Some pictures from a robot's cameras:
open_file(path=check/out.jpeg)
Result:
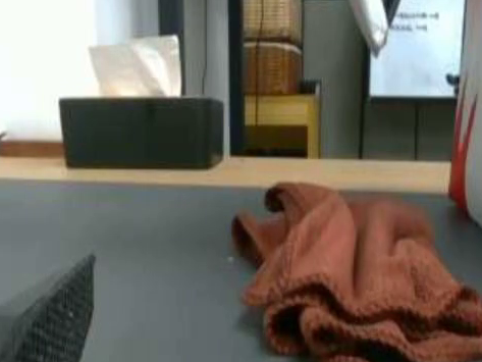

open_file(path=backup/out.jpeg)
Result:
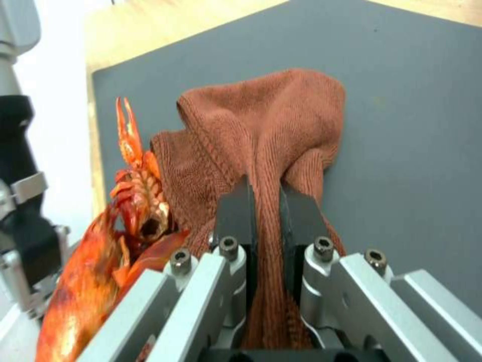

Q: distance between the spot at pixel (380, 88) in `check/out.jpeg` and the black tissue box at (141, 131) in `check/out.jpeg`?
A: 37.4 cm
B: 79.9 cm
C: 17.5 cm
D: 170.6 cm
D
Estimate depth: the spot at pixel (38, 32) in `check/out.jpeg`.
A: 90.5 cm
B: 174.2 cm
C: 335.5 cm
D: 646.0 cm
A
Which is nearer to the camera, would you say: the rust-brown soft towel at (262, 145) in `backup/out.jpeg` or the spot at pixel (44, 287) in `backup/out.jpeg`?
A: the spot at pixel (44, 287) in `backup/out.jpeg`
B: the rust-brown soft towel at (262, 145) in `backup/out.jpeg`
B
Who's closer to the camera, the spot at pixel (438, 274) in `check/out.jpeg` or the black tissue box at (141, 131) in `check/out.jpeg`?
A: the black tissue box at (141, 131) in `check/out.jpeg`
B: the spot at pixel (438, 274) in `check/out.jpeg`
B
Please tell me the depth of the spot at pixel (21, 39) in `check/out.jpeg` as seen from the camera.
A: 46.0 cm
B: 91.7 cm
B
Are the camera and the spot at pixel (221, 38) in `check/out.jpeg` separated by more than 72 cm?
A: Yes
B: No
A
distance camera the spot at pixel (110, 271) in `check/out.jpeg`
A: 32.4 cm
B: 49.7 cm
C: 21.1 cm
A
